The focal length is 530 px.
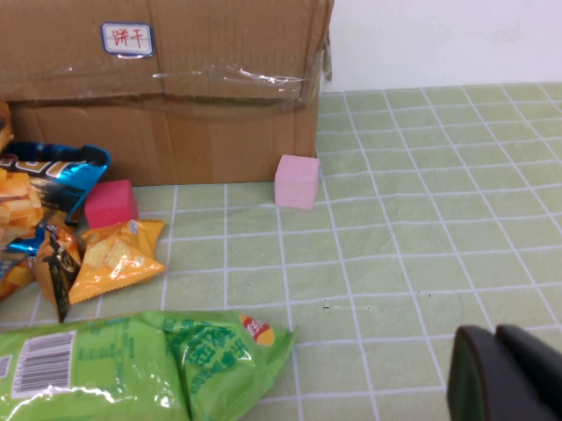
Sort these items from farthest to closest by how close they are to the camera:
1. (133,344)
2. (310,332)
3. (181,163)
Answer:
(181,163), (310,332), (133,344)

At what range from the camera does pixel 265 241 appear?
47.7cm

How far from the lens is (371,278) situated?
1.461 ft

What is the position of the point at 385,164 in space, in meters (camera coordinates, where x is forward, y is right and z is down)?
(0.565, 0.113, -0.061)

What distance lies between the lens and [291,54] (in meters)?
0.438

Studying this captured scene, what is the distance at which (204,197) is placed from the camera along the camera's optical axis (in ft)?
1.706

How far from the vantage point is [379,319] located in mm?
413

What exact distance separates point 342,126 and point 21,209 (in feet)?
1.170

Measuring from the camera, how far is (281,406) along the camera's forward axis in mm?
357

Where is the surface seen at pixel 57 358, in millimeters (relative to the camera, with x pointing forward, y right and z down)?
(318, -131, 81)

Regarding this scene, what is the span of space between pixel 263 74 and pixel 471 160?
0.849ft

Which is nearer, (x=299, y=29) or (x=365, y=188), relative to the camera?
(x=299, y=29)

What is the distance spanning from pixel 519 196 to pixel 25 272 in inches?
17.90

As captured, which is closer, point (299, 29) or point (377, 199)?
point (299, 29)

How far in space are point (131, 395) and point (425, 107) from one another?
0.496 m

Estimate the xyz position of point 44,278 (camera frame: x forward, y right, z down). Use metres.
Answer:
(0.406, -0.178, 0.043)

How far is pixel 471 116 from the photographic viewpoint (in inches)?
25.16

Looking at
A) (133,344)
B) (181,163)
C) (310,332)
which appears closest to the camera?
(133,344)

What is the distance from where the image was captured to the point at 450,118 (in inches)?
24.93

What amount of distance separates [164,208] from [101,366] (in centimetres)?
21.6

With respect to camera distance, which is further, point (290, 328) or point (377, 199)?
point (377, 199)

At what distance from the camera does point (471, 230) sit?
492 mm

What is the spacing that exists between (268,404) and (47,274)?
0.622 feet
